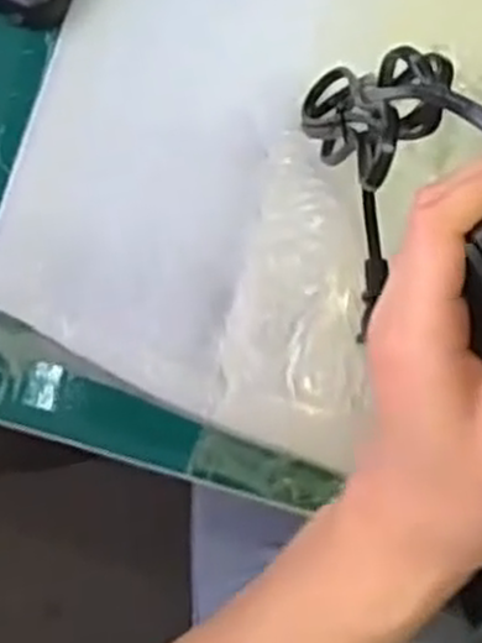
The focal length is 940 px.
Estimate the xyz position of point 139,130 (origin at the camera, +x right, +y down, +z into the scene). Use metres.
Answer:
(-0.056, -0.105, 0.510)

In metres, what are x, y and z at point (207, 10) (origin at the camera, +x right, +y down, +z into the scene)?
(-0.019, -0.175, 0.512)

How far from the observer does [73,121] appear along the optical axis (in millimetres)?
512

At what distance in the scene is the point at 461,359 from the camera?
307 mm

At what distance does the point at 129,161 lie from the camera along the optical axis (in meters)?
0.510

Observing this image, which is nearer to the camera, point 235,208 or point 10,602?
point 235,208

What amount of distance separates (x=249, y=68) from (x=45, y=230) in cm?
14.3

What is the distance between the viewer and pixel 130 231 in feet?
1.672

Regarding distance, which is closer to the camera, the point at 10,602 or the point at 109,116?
the point at 109,116

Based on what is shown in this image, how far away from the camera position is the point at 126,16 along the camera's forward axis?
51.4cm

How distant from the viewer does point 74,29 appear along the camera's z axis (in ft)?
1.690

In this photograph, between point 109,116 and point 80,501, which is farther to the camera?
point 80,501

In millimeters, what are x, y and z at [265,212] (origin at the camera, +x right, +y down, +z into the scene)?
(13, -58, 501)

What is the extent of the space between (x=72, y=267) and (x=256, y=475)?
5.64 inches

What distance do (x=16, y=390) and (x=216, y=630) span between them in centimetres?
18.7

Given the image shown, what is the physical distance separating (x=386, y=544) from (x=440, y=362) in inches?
2.49

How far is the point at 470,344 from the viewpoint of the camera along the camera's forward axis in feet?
1.013

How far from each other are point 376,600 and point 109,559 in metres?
0.968

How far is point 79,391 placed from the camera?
1.649 ft

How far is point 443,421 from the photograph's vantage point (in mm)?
307

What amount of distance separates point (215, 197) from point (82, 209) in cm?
7.3
